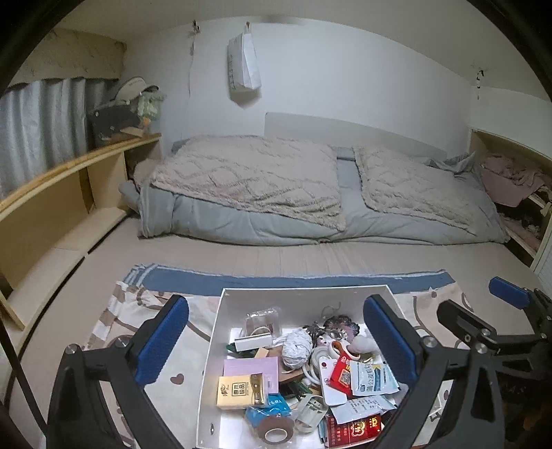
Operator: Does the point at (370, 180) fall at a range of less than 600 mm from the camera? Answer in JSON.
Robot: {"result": false}
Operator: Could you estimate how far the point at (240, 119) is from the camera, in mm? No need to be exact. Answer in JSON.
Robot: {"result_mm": 908}
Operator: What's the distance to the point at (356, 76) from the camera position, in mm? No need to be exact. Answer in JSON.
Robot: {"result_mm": 776}
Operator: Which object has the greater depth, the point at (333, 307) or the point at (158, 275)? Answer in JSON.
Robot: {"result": "point at (158, 275)"}
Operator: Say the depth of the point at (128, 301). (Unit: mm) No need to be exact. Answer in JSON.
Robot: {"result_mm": 377}
